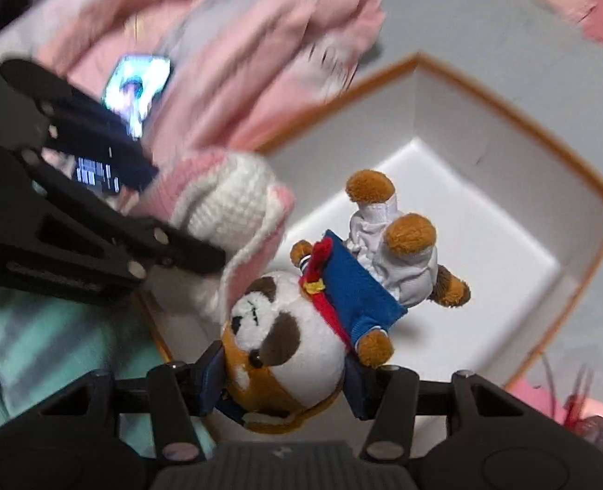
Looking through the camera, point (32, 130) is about 3.6in away.
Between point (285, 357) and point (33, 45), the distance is 19.4in.
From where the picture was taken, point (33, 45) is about 11.5in away.
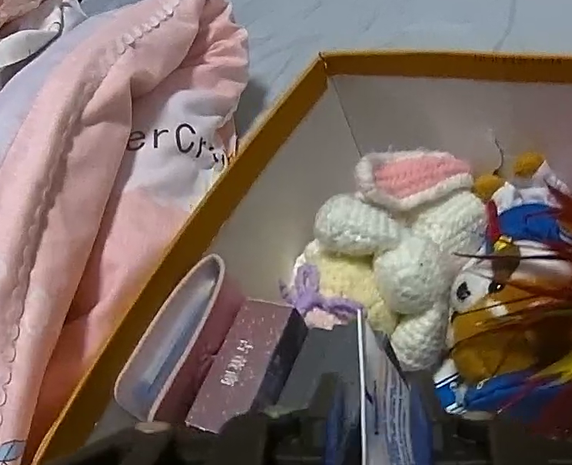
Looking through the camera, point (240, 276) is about 10.3in away.
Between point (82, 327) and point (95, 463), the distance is 10.5in.
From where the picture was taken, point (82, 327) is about 12.9in away.
